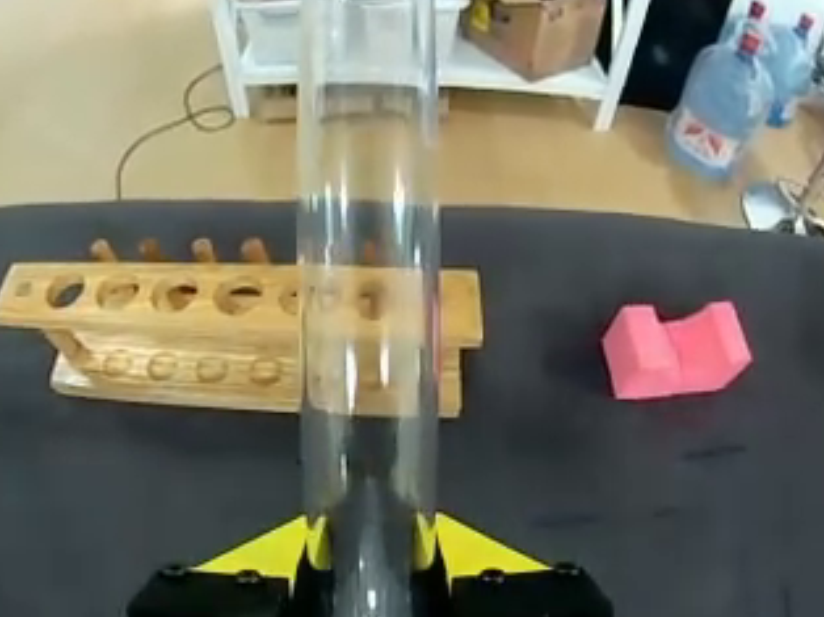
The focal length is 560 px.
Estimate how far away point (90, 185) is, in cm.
150.9
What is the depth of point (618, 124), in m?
1.625
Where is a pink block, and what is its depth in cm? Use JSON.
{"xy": [712, 345], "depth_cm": 28.5}
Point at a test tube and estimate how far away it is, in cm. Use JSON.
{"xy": [366, 3], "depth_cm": 8.9}
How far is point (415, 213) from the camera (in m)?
0.092
